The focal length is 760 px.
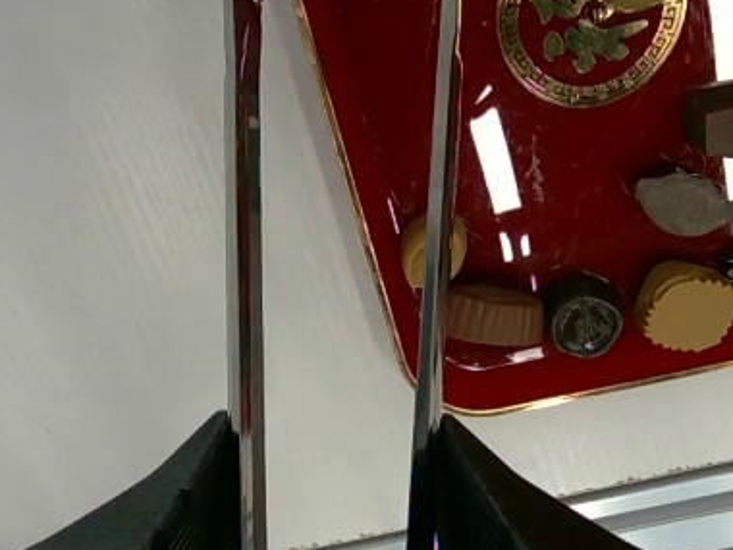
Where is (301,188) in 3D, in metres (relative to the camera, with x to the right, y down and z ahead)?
(-0.022, -0.029, 0.258)

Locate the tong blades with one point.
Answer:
[244,263]

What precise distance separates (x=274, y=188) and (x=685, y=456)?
7.39 inches

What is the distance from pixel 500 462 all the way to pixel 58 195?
7.96 inches

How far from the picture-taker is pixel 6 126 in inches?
10.03

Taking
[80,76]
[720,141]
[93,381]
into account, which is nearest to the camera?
[720,141]

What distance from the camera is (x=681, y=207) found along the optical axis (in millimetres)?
239

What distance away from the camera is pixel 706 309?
0.245m

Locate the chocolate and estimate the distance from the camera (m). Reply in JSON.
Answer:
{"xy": [691, 305], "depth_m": 0.245}

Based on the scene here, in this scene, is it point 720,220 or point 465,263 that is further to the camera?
point 465,263

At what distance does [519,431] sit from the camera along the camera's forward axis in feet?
0.956

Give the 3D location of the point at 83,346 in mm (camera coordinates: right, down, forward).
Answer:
(-108, 27, 286)

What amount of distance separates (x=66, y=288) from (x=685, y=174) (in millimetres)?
215

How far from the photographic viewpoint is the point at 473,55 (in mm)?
238

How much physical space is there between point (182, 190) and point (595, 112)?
13.7 centimetres

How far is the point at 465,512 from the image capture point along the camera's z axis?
101 mm

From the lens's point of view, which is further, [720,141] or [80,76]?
[80,76]

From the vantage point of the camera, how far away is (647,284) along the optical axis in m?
0.254

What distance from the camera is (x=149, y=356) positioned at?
0.286m
